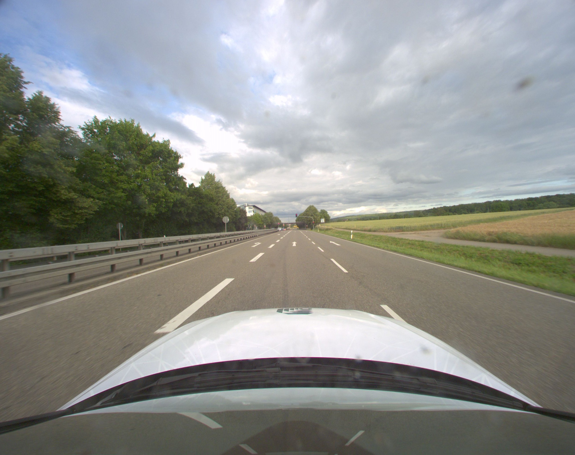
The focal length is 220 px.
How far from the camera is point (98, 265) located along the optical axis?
635 cm

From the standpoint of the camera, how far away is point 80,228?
60.7ft

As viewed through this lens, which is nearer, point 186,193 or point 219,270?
point 219,270

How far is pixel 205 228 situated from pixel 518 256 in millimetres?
43595

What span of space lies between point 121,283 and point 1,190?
46.2ft

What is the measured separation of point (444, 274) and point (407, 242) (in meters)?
13.6

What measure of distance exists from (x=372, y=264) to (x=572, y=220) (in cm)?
2530

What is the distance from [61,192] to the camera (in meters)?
14.8

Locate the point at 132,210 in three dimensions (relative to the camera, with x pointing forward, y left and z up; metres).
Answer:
(23.03, 16.98, 1.63)

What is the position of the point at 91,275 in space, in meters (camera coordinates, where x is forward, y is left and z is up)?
(7.00, 6.52, -1.59)

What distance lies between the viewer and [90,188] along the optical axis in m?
18.2

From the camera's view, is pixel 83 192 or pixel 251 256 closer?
pixel 251 256

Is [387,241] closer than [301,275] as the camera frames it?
No

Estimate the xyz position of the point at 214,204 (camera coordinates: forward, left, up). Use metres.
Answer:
(44.33, 15.94, 4.52)

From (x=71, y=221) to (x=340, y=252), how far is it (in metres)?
19.9

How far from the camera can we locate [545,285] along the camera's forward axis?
510 centimetres

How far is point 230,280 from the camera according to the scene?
20.3 feet

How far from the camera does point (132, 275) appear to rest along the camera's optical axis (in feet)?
22.9

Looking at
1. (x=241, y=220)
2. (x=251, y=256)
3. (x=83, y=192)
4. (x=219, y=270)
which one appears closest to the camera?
(x=219, y=270)

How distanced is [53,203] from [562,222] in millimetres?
41736

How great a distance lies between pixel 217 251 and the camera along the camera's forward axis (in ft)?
45.0

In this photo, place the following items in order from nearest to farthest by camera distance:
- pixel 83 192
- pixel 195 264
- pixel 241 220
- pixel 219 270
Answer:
1. pixel 219 270
2. pixel 195 264
3. pixel 83 192
4. pixel 241 220

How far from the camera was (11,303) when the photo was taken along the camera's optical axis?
419cm
